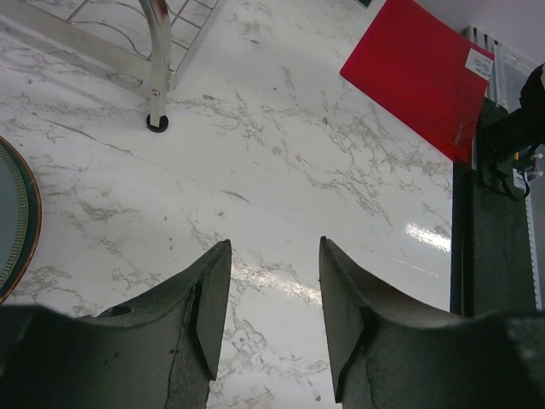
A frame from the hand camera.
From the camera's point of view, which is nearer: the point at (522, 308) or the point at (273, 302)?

The point at (273, 302).

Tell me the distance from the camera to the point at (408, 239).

44.7 centimeters.

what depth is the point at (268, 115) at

43.6 centimeters.

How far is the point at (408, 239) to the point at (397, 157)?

12.7 centimeters.

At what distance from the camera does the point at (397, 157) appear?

49.4 centimeters.

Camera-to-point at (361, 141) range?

47.9 centimeters.

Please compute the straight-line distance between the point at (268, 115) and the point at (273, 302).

23.6 centimeters.

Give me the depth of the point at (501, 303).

46.1 centimeters.

